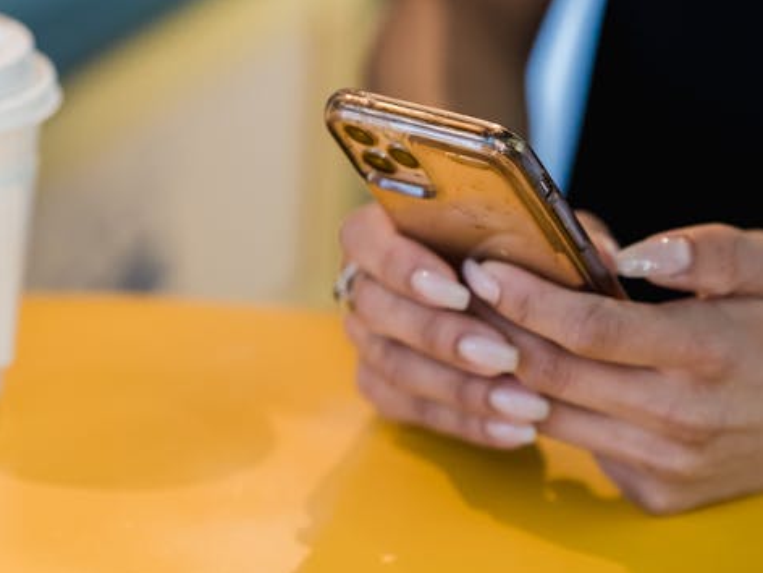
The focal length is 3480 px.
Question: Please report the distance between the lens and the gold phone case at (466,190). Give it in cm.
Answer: about 93.4 cm

